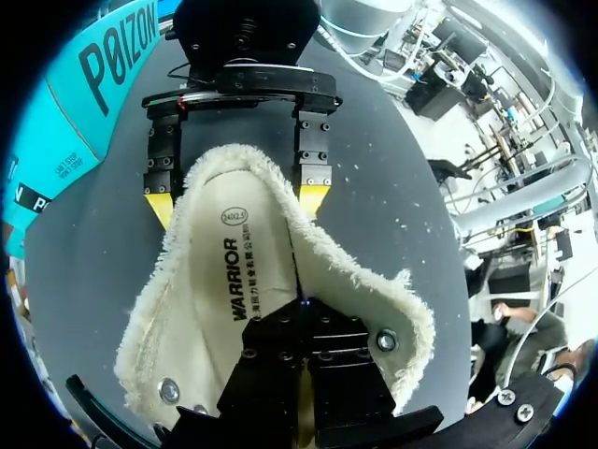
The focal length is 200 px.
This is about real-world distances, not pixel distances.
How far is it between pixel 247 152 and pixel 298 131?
0.035 metres

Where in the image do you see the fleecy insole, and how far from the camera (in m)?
(216, 310), 0.102 m

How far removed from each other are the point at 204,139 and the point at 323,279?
15.7cm

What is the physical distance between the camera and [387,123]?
22.8 cm

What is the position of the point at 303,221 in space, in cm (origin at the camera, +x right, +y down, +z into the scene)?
(-0.1, -0.5, 10.4)

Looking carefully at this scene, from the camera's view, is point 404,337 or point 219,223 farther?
point 219,223

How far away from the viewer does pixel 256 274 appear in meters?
0.114

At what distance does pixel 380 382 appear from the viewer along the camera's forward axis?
50 millimetres

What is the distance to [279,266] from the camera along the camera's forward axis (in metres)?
0.117

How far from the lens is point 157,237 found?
0.403 feet

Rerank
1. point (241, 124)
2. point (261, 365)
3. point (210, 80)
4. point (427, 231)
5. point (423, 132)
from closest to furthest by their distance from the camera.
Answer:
point (261, 365) → point (210, 80) → point (241, 124) → point (427, 231) → point (423, 132)

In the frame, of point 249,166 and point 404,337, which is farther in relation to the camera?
point 249,166

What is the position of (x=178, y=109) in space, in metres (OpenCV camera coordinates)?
(-0.082, -0.079, 0.092)

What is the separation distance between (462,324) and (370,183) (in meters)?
0.236

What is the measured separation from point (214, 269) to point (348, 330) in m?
0.082

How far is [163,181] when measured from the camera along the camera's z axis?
9.2cm

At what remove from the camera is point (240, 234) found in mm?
116

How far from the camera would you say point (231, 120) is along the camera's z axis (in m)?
0.163
